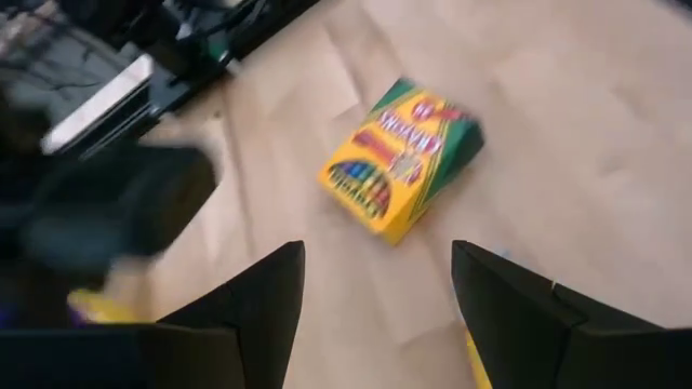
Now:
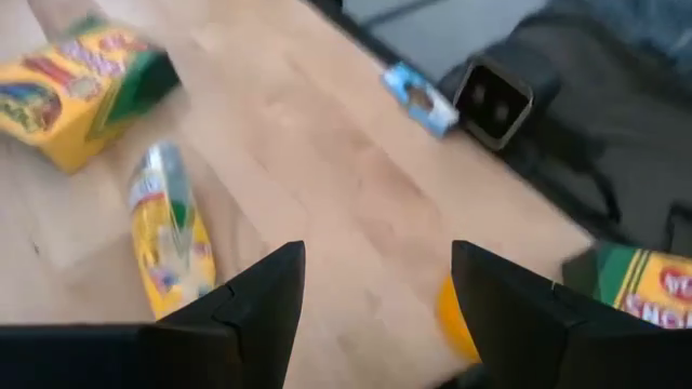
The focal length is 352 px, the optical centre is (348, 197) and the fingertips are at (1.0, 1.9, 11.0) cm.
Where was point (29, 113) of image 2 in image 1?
[365, 196]
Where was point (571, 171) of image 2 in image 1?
out of view
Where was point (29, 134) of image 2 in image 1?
[369, 219]
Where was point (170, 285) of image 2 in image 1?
out of view
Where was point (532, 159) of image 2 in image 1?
out of view
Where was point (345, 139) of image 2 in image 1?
out of view
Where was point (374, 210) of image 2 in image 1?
out of view
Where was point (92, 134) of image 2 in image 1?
[413, 213]
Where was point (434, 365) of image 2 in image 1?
out of view
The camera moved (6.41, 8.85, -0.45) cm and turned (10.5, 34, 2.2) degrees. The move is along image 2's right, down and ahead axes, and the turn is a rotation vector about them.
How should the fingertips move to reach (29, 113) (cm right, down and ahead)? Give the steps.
Match in image 1: (365, 196)
Lens distortion: small
Corrected for the turn = (365, 196) rotated by (-10.5, -34, -2.2) degrees = (133, 273)
Parallax in y = 273 - 113 = 160 px
Pixels from centre = 273 - 197 = 76 px
Depth = (focal length · move down - pixels from centre · move ahead) / parallax = (352 · 8.85 - 76 · (-0.45)) / 160 = (3115.2 - (-34.2)) / 160 = 3149.4 / 160 = 19.7 cm
Right of the camera ≈ -18.1 cm
Down from the camera ≈ -4.8 cm
Offset = (right, down, depth) - fingertips = (-18.1, -4.8, 19.7) - (1.0, 1.9, 11.0) = (-19.1, -6.7, 8.7) cm
Is that point where the fingertips would close? no
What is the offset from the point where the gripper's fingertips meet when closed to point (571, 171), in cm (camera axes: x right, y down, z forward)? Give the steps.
Match in image 1: out of view, so can't triangulate
Depth ≈ 20.5 cm
Right of the camera = (x - centre x) · depth / focal length = (571 - 348) · 20.5 / 352 = 13.0 cm
Down from the camera = (y - centre y) · depth / focal length = (171 - 197) · 20.5 / 352 = -1.5 cm
Offset = (right, down, depth) - fingertips = (13.0, -1.5, 20.5) - (1.0, 1.9, 11.0) = (12.0, -3.4, 9.5) cm
Is that point where the fingertips would close? no
